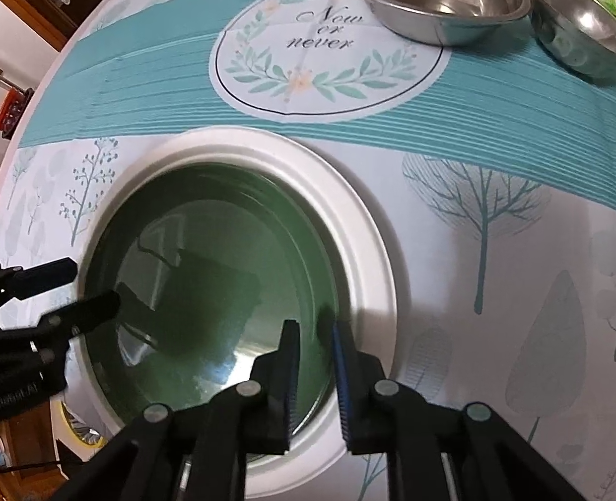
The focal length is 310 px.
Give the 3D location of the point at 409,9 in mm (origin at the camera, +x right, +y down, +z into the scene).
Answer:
(60, -145, 132)

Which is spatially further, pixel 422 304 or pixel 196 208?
pixel 196 208

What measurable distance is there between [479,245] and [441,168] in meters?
0.050

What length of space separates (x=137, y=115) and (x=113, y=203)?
3.91 inches

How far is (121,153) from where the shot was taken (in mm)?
218

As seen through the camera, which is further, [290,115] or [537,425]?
[290,115]

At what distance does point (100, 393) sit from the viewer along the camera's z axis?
158 mm

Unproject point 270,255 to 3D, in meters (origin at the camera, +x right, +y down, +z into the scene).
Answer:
(-0.020, 0.003, 0.161)

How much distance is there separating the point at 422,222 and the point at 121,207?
0.636ft

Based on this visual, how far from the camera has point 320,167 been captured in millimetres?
155

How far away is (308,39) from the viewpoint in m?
0.200

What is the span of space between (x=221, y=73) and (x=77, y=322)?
0.208 meters

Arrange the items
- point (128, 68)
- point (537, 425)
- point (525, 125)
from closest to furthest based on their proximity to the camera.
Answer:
point (537, 425)
point (525, 125)
point (128, 68)

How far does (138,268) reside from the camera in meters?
0.180

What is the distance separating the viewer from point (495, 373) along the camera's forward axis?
13.1cm

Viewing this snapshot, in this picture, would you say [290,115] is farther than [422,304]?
Yes

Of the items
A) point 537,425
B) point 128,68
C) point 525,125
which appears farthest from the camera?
point 128,68

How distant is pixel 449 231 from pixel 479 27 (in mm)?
138

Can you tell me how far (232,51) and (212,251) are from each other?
17.8 centimetres

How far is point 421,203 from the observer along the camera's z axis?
0.519ft

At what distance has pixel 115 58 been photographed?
26.5 centimetres

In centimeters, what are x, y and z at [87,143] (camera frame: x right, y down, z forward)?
(-22.7, -10.9, 23.6)

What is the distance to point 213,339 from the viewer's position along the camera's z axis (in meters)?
0.162
